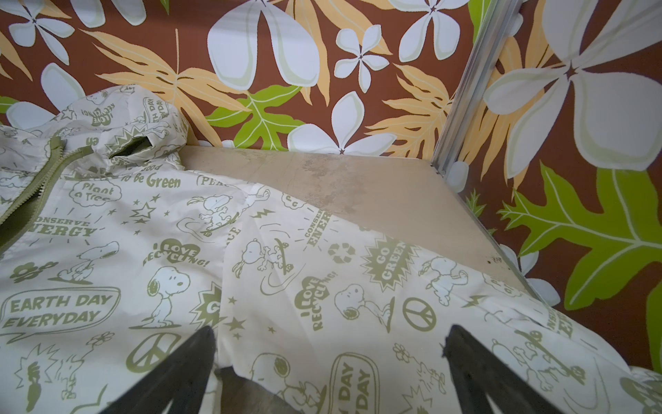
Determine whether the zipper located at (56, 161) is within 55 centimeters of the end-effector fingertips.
Yes.
